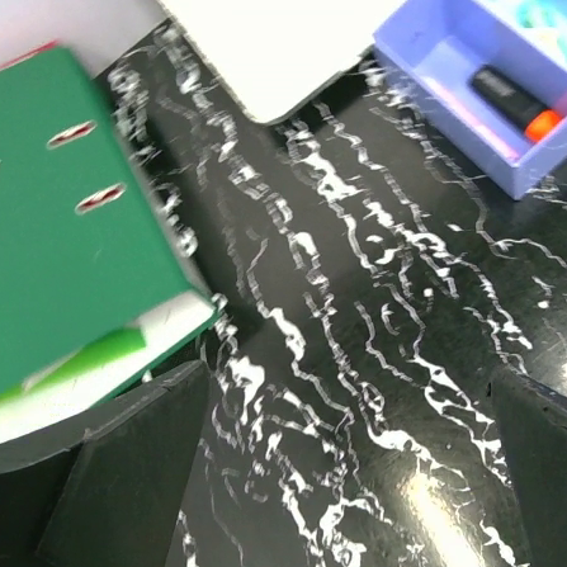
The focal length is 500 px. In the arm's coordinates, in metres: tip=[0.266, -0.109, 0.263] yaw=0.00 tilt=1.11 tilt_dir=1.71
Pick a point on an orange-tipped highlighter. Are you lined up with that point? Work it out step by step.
Orange-tipped highlighter: at (513, 100)
Spot straight below the gripper: (441, 402)
Gap right in the picture ≈ 0.069 m
Gap up in the picture ≈ 0.241 m
Picture right, in the arm's axes = (cos(yaw), sin(yaw)) = (cos(0.00), sin(0.00)) = (1.000, 0.000)
Picture up, in the arm's axes = (-sin(yaw), cos(yaw)) = (0.000, 1.000)
Move = gap right * picture right + gap up * picture up = 0.069 * (1.000, 0.000) + 0.241 * (0.000, 1.000) = (0.069, 0.241) m
Goal = tip + move = (0.266, -0.109) + (0.069, 0.241) = (0.335, 0.132) m
Distance to move = sqrt(0.069^2 + 0.241^2) = 0.251 m
Lined up (within 0.02 m)? 0.251 >= 0.02, so no
